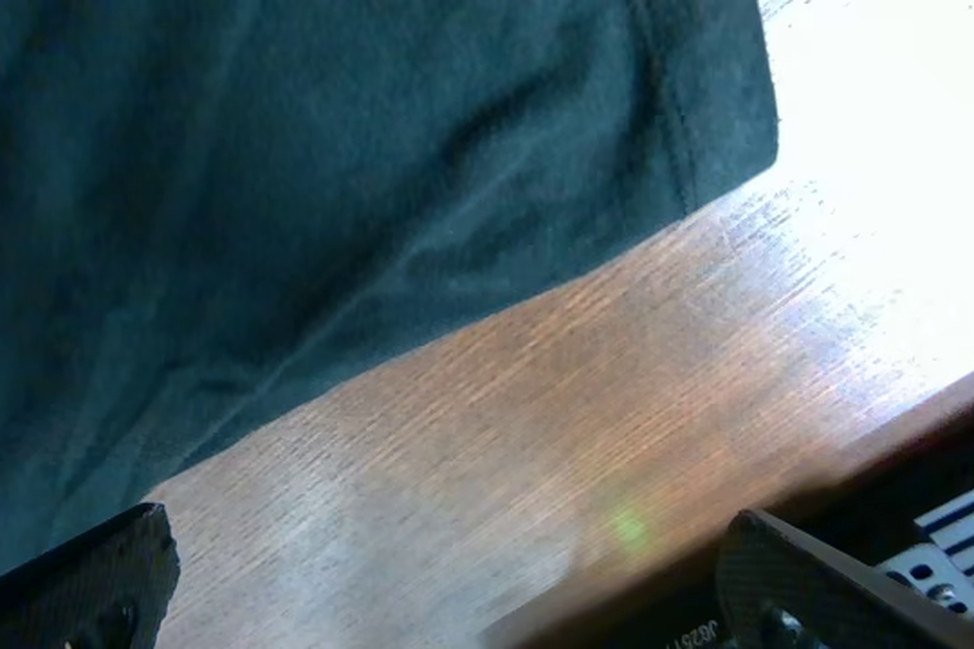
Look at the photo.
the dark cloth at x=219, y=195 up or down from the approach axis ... Up.
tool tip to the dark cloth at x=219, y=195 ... 98 millimeters.
